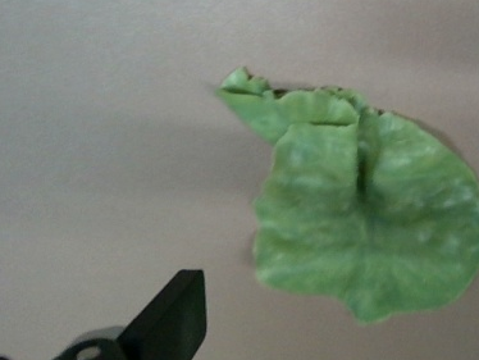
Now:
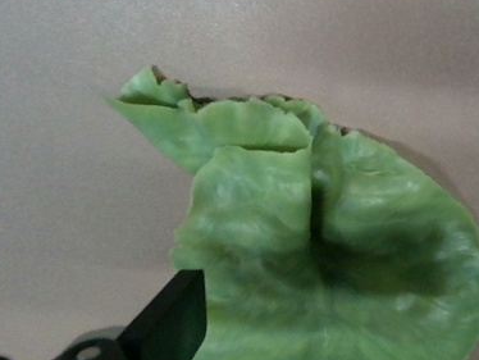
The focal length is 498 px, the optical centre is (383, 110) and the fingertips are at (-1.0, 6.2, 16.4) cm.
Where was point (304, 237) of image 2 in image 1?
[352, 188]
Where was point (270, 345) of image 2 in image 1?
[329, 267]
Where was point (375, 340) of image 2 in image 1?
[404, 264]
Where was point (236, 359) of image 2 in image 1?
[303, 278]
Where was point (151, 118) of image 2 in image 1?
[244, 104]
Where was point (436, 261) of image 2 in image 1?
[448, 207]
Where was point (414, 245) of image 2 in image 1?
[432, 194]
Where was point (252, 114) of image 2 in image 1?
[317, 100]
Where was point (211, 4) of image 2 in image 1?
[286, 20]
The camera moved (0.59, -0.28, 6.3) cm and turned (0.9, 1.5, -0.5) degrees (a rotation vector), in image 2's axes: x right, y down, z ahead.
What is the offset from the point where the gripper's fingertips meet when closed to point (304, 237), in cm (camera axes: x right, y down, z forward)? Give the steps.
Match in image 1: (352, 188)
Lens distortion: small
Corrected for the turn = (352, 188) rotated by (-0.9, -1.5, 0.5) degrees = (338, 196)
Shift in y = 196 - 237 = -41 px
Pixels from centre = 196 - 110 = 86 px
Depth = (focal length * move down - pixels from centre * move ahead) / shift = (498 * (-0.28) - 86 * 6.3) / (-41) = (-139.44 - 541.8) / (-41) = -681.24 / (-41) = 16.6 cm
Right of the camera = (x - centre x) * depth / focal length = (304 - 383) * 16.6 / 498 = -2.6 cm
Down from the camera = (y - centre y) * depth / focal length = (237 - 110) * 16.6 / 498 = 4.2 cm
Offset = (right, down, depth) - fingertips = (-2.6, 4.2, 16.6) - (-1.0, 6.2, 16.4) = (-1.6, -2.0, 0.2) cm
Between the fingers? no
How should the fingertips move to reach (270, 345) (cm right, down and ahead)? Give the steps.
Match in image 1: (329, 267)
Lens distortion: small
Corrected for the turn = (329, 267) rotated by (-0.9, -1.5, 0.5) degrees = (314, 276)
Shift in y = 276 - 345 = -69 px
Pixels from centre = 276 - 110 = 166 px
Depth = (focal length * move down - pixels from centre * move ahead) / shift = (498 * (-0.28) - 166 * 6.3) / (-69) = (-139.44 - 1045.8) / (-69) = -1185.24 / (-69) = 17.2 cm
Right of the camera = (x - centre x) * depth / focal length = (270 - 383) * 17.2 / 498 = -3.9 cm
Down from the camera = (y - centre y) * depth / focal length = (345 - 110) * 17.2 / 498 = 8.1 cm
Offset = (right, down, depth) - fingertips = (-3.9, 8.1, 17.2) - (-1.0, 6.2, 16.4) = (-2.9, 1.9, 0.8) cm
Between the fingers? no
